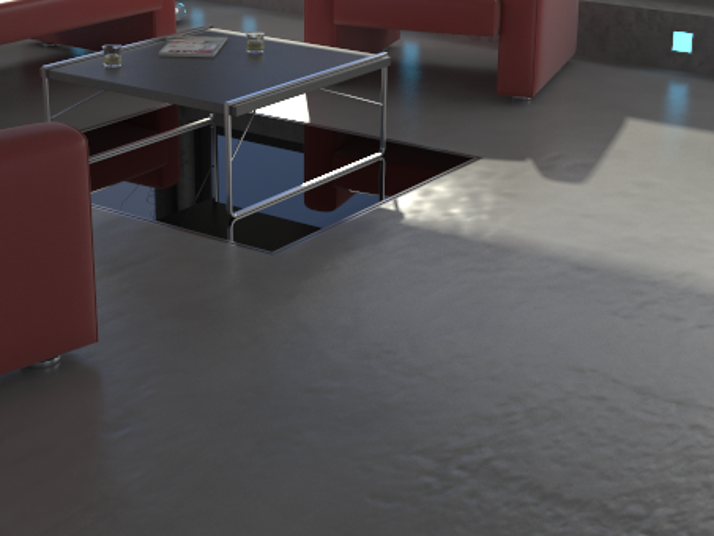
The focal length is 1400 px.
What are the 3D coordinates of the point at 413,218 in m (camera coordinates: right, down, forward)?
(0.21, -0.18, 5.09)

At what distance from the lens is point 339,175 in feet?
18.2

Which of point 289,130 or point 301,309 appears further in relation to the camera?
point 289,130

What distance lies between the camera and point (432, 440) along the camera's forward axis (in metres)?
3.53

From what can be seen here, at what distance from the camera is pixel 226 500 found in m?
3.24

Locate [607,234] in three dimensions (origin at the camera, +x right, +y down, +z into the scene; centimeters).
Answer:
(88, -12, 496)

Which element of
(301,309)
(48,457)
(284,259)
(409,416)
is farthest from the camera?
(284,259)

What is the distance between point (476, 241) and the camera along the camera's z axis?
4869 mm

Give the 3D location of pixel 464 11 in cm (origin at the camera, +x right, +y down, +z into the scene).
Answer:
(50, -119, 646)

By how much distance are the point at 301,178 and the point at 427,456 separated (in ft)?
7.39

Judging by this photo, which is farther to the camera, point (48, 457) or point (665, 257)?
point (665, 257)

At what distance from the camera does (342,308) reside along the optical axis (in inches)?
169

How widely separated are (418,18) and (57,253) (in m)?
3.22

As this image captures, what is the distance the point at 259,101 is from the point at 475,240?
92cm

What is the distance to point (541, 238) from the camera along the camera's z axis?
4.91 m

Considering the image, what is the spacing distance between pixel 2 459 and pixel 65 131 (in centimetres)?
89

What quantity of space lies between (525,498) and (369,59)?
106 inches

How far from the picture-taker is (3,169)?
3546mm

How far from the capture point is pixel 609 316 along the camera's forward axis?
14.0ft

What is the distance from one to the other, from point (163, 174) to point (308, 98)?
4.38ft

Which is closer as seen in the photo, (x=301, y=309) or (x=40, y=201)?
(x=40, y=201)

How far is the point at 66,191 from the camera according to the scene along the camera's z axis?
3703mm

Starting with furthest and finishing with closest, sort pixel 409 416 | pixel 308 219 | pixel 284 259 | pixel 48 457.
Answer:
pixel 308 219 → pixel 284 259 → pixel 409 416 → pixel 48 457
